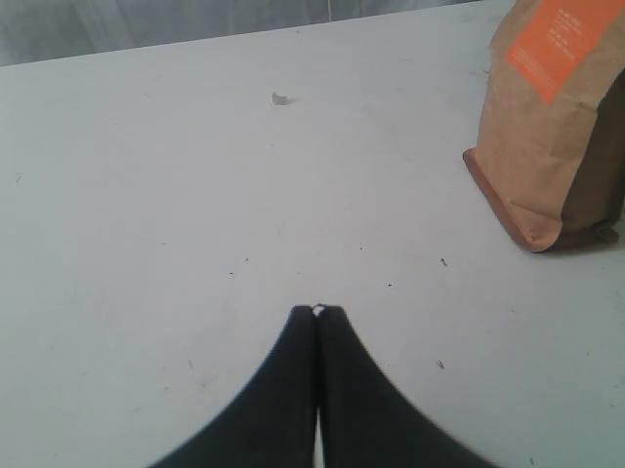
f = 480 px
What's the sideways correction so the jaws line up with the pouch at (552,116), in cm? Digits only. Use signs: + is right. 13.4
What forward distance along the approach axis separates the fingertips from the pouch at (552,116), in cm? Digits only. 17.4
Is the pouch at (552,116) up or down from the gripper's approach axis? up
